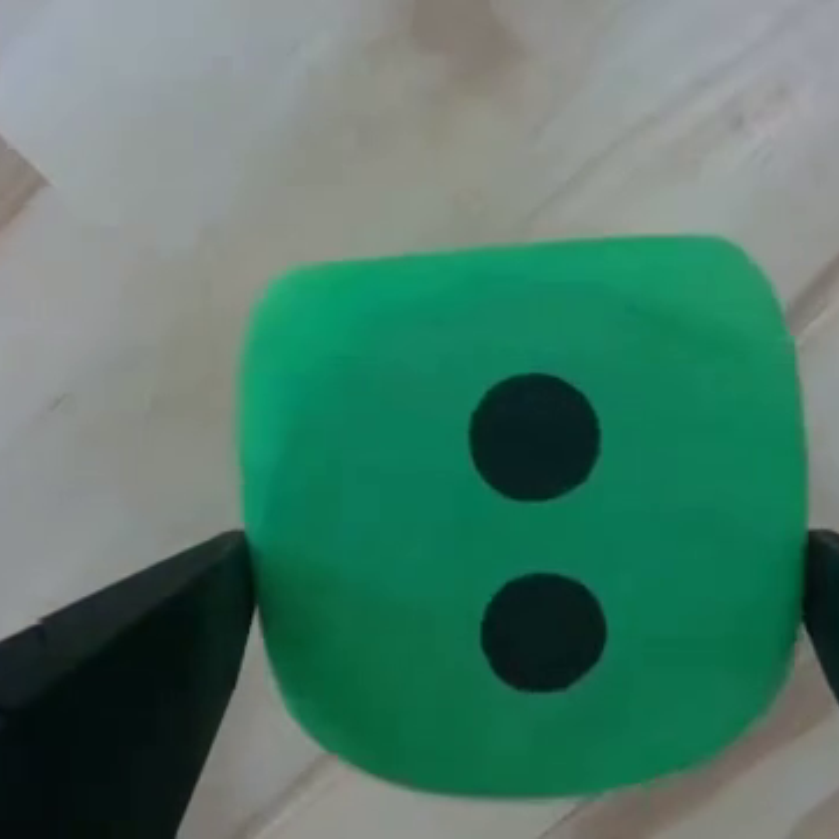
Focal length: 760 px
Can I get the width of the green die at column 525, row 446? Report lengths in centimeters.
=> roughly 7.5 centimeters
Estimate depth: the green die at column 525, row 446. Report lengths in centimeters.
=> Maybe 9.8 centimeters.
